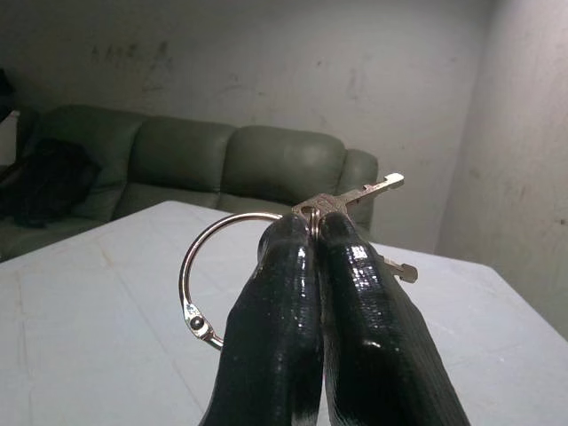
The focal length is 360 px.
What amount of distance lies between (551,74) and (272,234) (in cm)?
112.4

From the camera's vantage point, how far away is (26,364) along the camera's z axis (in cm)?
31.0

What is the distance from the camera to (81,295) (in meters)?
0.42

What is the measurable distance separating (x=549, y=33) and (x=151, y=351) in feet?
3.90

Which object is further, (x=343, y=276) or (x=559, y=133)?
(x=559, y=133)

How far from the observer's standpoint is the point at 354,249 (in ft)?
0.24

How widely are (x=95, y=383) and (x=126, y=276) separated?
0.660 ft

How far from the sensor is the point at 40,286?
0.43 m

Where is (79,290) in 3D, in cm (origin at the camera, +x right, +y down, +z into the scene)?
(-24.0, 9.9, 43.6)

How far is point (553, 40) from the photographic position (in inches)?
36.67

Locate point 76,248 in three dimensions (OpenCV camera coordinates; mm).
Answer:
(-306, 61, 549)

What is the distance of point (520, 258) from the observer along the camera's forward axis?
90.7 cm

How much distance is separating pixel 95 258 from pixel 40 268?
2.71 inches

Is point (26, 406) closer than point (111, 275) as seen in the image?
Yes

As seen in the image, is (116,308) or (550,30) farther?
(550,30)

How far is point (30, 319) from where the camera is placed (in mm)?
369

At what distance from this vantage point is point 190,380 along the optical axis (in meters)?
0.32

